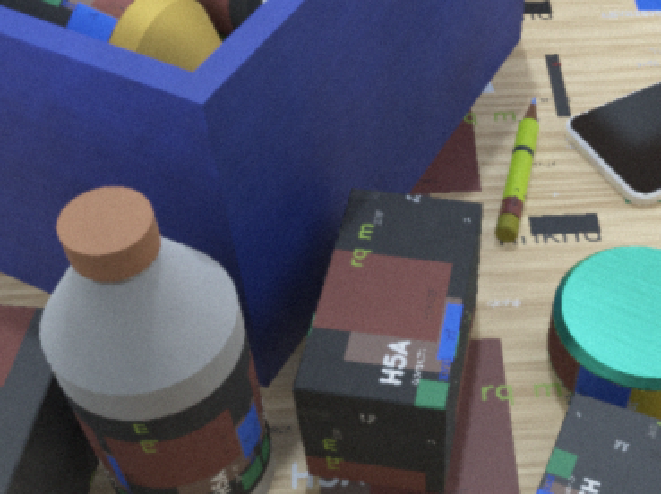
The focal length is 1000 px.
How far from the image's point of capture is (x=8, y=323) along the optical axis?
0.422 m

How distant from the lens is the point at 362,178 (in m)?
0.490

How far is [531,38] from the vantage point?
0.641 m

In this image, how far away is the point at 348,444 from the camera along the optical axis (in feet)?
1.355

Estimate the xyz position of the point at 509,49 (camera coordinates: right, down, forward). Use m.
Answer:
(0.112, -0.123, 0.625)

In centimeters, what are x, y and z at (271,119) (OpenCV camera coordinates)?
(-2.2, -4.8, 39.3)

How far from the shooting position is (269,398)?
0.471 m

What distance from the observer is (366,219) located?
17.64 inches

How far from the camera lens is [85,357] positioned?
343mm

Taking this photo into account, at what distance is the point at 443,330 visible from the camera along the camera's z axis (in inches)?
15.87

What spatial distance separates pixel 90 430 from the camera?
1.229ft
